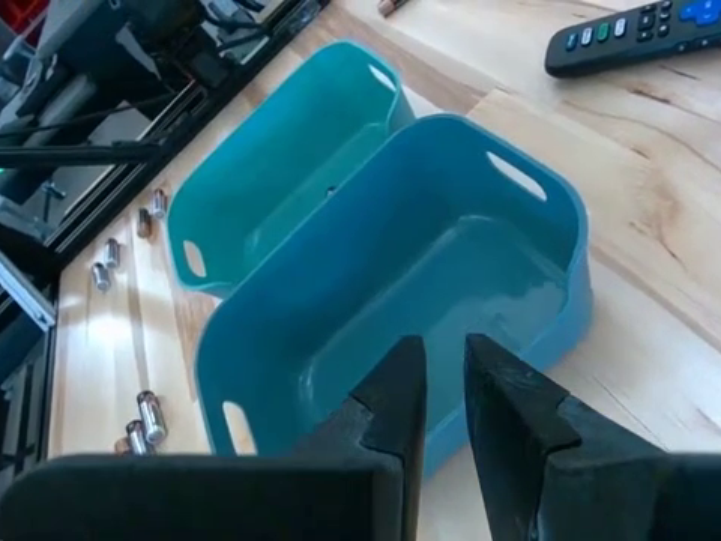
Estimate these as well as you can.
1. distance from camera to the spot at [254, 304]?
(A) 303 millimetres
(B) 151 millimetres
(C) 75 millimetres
(A)
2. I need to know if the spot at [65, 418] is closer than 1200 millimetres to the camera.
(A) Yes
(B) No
(A)
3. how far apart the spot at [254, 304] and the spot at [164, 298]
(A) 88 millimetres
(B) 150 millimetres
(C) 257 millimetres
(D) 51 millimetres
(C)
